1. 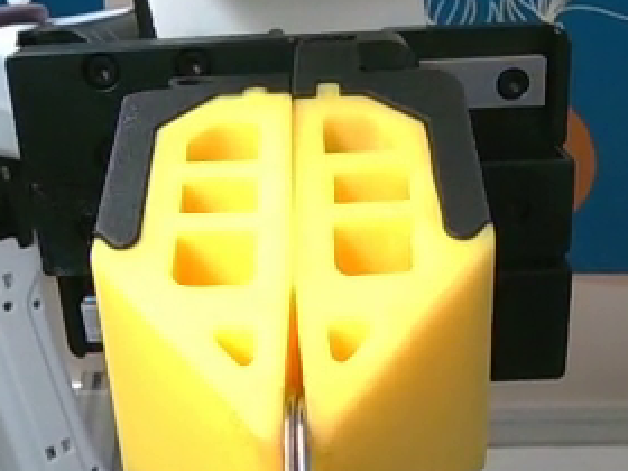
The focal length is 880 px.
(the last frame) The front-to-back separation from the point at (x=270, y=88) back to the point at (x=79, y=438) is 38.4 cm.
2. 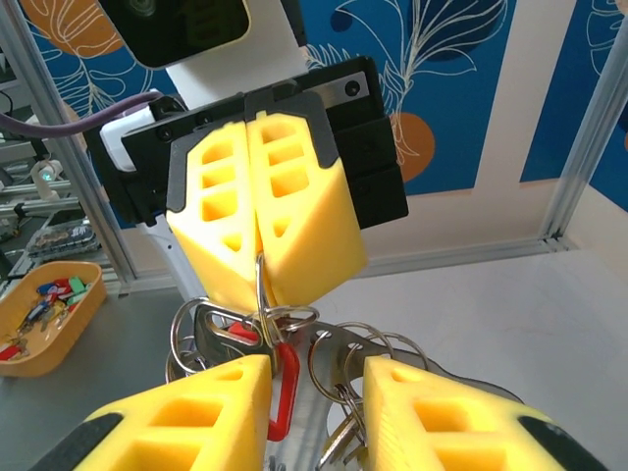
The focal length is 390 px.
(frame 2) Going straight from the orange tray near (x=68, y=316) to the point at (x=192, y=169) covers 73.4 cm.
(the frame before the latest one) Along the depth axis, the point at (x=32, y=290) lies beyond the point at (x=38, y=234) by 33.7 cm.
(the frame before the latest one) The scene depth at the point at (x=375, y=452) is 9.5 cm.
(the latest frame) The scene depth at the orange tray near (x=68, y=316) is 70.1 cm.
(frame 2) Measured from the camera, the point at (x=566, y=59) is 70.1 cm away.
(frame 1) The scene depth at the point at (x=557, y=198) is 16.4 cm.
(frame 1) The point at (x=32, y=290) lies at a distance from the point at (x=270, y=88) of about 39.8 cm.
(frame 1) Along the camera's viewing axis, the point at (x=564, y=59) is 16.4 cm out.
